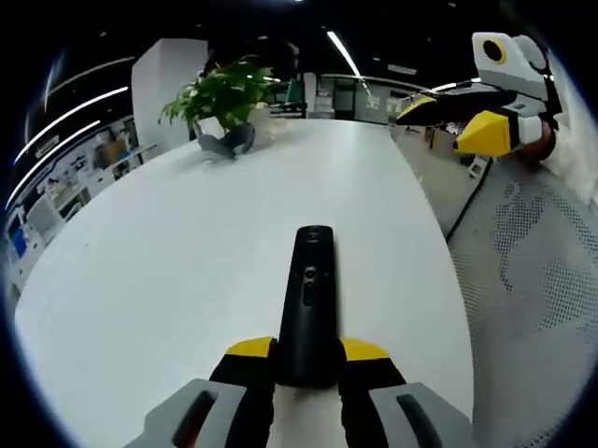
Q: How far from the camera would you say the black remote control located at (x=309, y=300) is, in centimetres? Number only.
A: 12.3
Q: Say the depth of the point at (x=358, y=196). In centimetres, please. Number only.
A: 28.4
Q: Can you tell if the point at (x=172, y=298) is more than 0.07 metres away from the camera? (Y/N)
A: Y
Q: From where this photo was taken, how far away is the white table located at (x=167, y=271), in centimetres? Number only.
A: 17.2
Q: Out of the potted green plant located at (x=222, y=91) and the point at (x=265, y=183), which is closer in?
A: point at (x=265, y=183)
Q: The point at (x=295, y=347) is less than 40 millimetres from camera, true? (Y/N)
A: N
